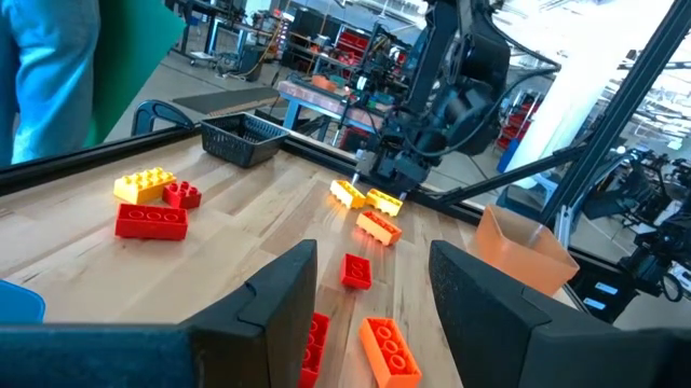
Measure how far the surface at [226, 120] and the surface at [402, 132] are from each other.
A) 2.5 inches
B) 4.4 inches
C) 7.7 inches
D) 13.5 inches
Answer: D
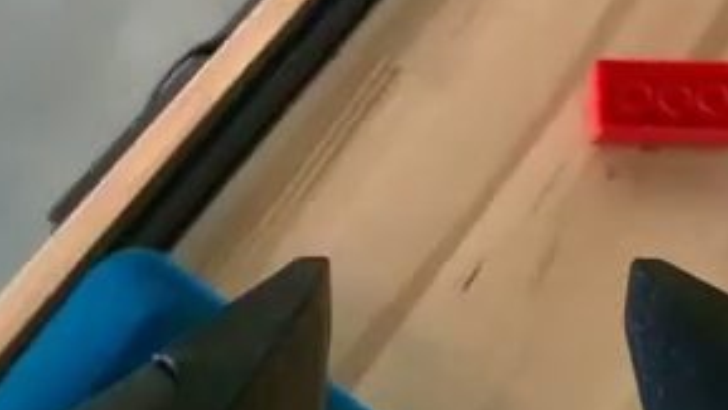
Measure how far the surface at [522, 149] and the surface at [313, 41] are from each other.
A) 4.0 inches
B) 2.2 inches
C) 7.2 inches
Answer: A
